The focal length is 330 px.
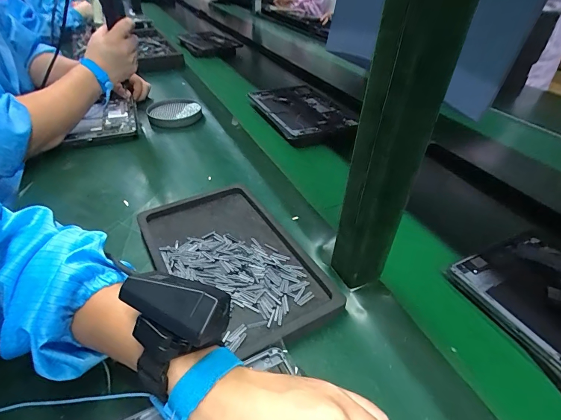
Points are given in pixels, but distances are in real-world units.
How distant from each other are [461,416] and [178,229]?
0.35m

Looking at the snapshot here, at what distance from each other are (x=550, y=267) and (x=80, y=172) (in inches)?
27.06

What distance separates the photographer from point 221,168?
0.57 metres

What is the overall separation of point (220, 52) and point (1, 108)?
80.3 cm

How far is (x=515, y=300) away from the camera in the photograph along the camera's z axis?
36.0 cm

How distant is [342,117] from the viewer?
0.70 m

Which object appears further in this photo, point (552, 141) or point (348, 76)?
point (348, 76)

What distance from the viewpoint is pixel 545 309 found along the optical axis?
353mm

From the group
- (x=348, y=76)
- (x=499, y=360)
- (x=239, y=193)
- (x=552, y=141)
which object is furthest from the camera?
(x=348, y=76)

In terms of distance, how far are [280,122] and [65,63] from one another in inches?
19.90

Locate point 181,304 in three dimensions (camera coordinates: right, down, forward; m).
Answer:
(-0.062, 0.059, 0.206)

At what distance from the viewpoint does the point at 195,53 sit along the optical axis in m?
1.12

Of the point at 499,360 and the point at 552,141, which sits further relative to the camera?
the point at 552,141

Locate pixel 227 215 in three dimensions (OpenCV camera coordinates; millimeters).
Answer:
(-73, 8, 454)

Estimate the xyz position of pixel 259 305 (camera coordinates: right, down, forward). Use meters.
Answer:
(-0.021, 0.096, 0.334)

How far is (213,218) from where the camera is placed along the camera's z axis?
448 millimetres

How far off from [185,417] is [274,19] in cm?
183.7

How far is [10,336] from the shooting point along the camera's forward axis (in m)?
0.24

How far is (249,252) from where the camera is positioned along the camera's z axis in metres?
0.39

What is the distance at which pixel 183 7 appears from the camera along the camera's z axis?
2.01 metres

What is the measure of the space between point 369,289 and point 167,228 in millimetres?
256

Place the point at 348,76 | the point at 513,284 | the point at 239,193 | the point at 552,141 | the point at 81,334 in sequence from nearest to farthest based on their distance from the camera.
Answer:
the point at 81,334 < the point at 513,284 < the point at 239,193 < the point at 552,141 < the point at 348,76

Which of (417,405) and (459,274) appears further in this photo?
(459,274)
